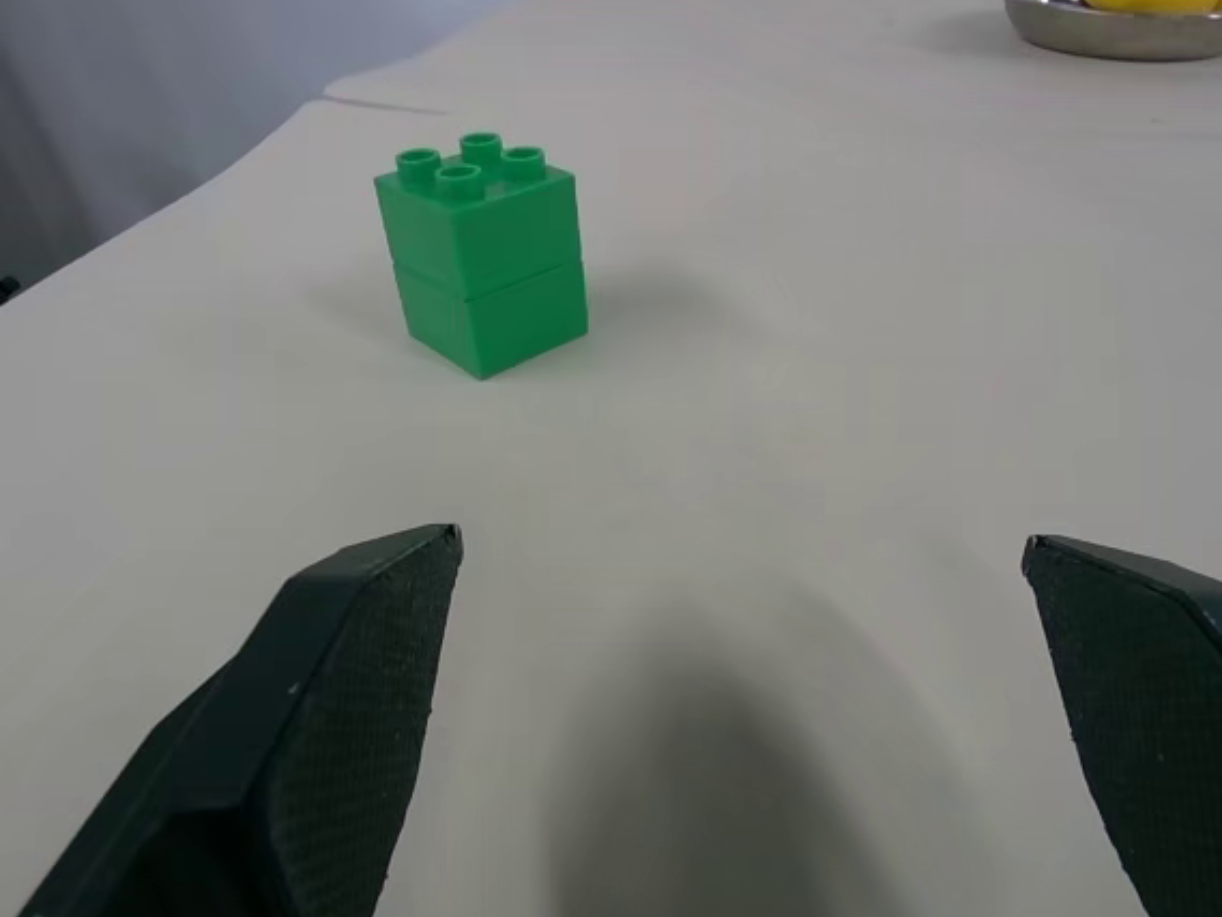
the green cube @ (479, 256) est. width = 50 mm
the green cube @ (479, 256) camera range = 199 mm
